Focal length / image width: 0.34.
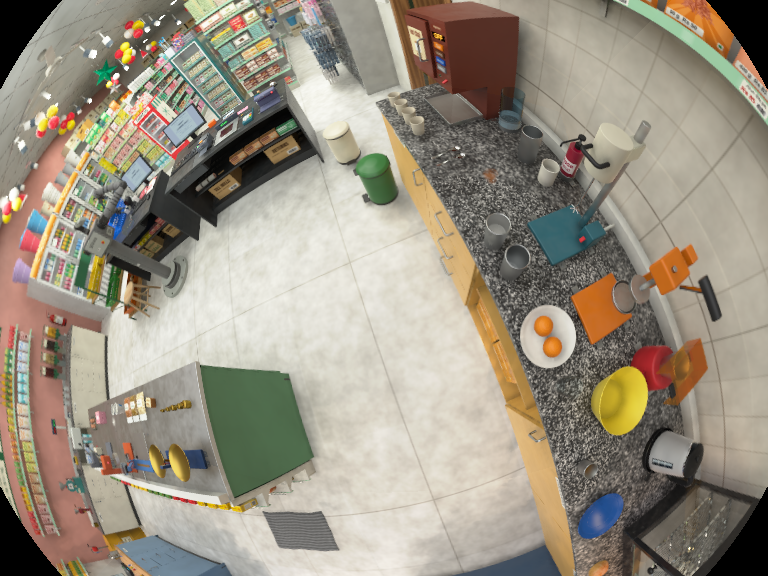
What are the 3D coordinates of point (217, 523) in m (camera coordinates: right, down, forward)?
(-1.702, 2.407, 1.473)

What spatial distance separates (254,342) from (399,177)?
6.043ft

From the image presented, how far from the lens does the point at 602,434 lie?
1.792 ft

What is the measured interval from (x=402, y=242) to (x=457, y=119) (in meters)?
0.990

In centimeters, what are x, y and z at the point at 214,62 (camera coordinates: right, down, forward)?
(-241.1, -320.7, 212.8)

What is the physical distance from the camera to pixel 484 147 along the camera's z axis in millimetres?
968

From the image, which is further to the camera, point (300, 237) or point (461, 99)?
point (300, 237)

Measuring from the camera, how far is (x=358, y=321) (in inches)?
70.15

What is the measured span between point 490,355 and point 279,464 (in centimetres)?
141.5

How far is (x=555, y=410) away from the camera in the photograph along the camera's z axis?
0.626m

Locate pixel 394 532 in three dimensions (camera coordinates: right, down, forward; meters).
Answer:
(0.073, 1.707, 1.248)

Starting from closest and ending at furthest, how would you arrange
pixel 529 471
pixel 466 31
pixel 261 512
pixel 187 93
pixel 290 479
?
pixel 466 31, pixel 529 471, pixel 290 479, pixel 261 512, pixel 187 93

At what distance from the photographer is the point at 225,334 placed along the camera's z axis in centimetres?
204.0

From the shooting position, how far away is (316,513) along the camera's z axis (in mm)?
1388

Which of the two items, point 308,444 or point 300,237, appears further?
point 300,237

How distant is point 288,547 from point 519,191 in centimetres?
292.6

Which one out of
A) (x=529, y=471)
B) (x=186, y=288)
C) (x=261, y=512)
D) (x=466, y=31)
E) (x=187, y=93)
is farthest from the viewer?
(x=187, y=93)

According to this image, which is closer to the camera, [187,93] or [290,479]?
[290,479]

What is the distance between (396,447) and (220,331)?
5.962 ft

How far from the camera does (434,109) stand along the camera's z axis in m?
1.094

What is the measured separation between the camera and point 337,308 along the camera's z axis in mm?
1849

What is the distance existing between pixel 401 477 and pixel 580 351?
4.488 ft

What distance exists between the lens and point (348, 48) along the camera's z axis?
2055 millimetres
